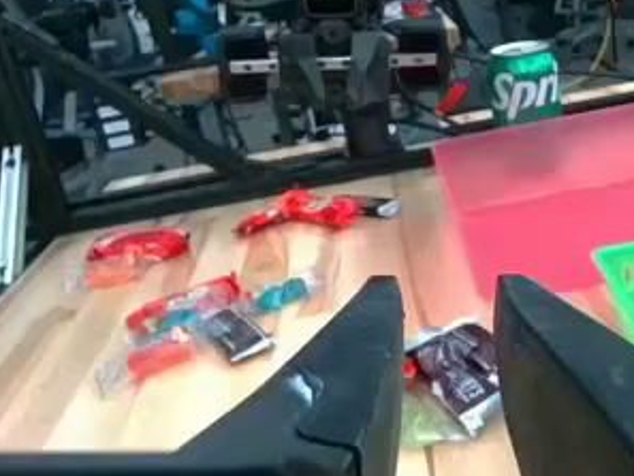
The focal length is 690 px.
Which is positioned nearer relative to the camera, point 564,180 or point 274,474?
point 274,474

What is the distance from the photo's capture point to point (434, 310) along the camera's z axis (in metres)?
0.47

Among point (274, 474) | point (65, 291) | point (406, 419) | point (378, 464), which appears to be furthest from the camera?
point (65, 291)

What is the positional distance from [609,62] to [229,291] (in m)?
3.67

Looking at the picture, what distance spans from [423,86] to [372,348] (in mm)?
530

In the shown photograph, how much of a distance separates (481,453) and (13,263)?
53.2 centimetres

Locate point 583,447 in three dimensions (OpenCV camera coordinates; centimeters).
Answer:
(2.7, 2.1, 7.0)

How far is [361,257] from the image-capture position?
577mm

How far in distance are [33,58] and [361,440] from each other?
2.439 feet

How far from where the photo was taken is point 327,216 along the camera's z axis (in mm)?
660

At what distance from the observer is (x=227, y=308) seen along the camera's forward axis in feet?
1.74

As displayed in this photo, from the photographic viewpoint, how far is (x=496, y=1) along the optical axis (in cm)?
370.8

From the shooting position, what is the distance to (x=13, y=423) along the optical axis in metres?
0.47

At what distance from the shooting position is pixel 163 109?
75.0 centimetres

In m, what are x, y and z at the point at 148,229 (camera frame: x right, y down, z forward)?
(-0.174, -0.010, 0.757)

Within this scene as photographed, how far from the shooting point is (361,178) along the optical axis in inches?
29.78

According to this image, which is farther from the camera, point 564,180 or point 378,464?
point 564,180

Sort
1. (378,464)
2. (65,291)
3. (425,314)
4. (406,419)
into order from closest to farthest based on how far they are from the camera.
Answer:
(378,464)
(406,419)
(425,314)
(65,291)

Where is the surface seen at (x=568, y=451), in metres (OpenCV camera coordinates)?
(0.028, 0.023, 0.075)

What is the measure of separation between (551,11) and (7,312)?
359.4 centimetres

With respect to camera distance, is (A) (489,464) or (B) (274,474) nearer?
(B) (274,474)

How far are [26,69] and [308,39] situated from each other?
342mm

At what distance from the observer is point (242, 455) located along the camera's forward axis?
0.191 feet
